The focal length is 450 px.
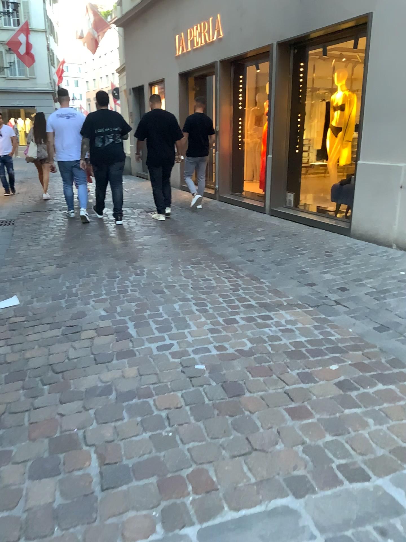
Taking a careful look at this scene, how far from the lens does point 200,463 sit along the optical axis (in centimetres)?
167

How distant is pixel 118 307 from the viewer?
3.24 meters

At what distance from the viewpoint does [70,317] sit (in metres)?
3.08

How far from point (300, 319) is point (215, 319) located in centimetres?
57

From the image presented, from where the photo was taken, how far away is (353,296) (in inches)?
139

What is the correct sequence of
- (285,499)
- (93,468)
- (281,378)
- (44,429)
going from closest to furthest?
1. (285,499)
2. (93,468)
3. (44,429)
4. (281,378)

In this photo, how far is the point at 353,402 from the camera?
2.07m

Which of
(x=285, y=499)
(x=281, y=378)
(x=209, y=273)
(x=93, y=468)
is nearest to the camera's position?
(x=285, y=499)

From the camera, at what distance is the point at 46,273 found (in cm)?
413

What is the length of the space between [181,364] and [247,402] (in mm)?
476

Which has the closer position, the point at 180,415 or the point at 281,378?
the point at 180,415

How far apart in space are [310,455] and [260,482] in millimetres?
256

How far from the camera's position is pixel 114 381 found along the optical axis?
7.37ft

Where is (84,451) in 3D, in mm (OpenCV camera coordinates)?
(-459, 725, 1754)

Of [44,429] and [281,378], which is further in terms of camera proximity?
[281,378]

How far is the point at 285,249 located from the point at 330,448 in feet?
10.7

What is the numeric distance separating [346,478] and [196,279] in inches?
94.9

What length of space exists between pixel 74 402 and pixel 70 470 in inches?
17.7

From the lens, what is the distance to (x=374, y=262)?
4344 mm

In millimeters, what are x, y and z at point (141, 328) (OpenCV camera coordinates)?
(-386, 402, 2867)

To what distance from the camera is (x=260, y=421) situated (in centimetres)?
192

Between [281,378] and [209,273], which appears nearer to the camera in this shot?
[281,378]

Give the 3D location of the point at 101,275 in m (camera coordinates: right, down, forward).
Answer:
(-0.90, 0.09, 4.00)
